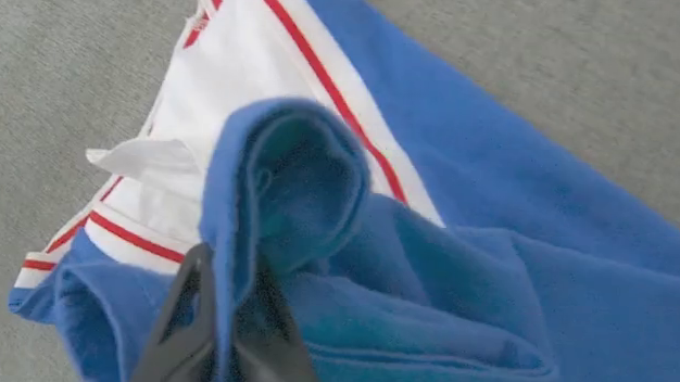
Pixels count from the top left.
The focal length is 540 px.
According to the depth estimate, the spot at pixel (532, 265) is 19.7 cm from the camera.
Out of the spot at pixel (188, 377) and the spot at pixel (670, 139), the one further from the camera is the spot at pixel (670, 139).
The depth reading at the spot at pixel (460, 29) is 23.1 cm.
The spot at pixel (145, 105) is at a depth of 24.6 cm.
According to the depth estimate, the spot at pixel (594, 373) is 19.2 cm from the camera.
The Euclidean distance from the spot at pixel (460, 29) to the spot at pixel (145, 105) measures 14.3 cm.
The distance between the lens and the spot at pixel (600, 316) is 19.4 cm.
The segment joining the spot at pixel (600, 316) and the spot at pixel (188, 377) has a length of 16.3 cm.
